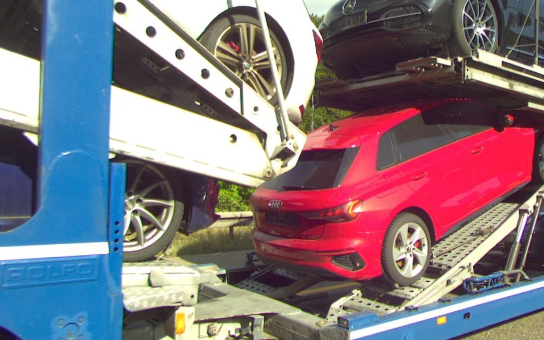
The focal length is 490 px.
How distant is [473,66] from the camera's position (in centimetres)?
439

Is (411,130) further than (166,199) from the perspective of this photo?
Yes

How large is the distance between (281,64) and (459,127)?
2.41 metres

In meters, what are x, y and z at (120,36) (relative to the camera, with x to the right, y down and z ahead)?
(-0.70, -0.60, 2.42)

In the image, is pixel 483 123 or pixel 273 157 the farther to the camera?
pixel 483 123

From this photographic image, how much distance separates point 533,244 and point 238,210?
352cm

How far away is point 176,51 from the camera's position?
8.86 ft

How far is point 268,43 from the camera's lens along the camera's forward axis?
3291 millimetres

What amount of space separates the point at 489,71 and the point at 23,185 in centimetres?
398

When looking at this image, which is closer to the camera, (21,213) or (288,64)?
(21,213)

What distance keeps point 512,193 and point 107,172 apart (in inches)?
192

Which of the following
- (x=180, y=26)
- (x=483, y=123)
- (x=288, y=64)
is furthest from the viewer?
(x=483, y=123)

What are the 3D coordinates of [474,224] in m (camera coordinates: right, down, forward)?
(2.18, 0.56, 5.12)

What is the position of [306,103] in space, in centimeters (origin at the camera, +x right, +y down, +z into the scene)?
(26, -47, 364)

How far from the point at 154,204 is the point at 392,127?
254 centimetres

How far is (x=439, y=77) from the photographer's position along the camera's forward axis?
15.8 ft

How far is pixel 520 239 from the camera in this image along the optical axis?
567 centimetres

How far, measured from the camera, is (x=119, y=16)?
2.40 meters

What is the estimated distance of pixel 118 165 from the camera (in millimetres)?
2421

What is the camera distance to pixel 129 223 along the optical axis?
2.44 meters

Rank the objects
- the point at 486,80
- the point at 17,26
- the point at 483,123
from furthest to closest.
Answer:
1. the point at 483,123
2. the point at 486,80
3. the point at 17,26

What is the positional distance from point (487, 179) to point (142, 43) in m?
3.88

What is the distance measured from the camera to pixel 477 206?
4.85 metres
